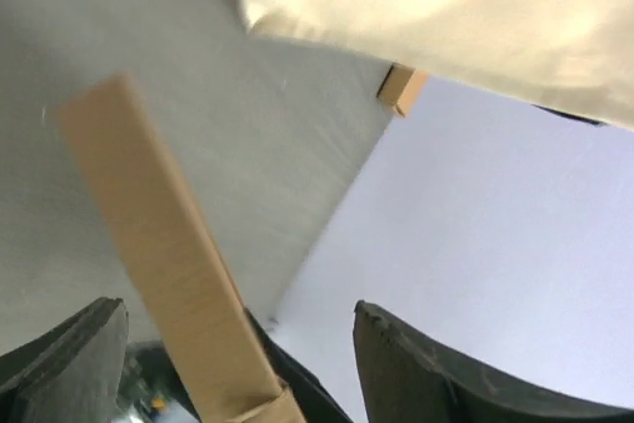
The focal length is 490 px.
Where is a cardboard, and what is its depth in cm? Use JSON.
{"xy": [166, 247], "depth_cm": 18.5}
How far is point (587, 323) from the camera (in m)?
0.688
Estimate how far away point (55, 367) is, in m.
0.094
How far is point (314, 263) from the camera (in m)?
0.832
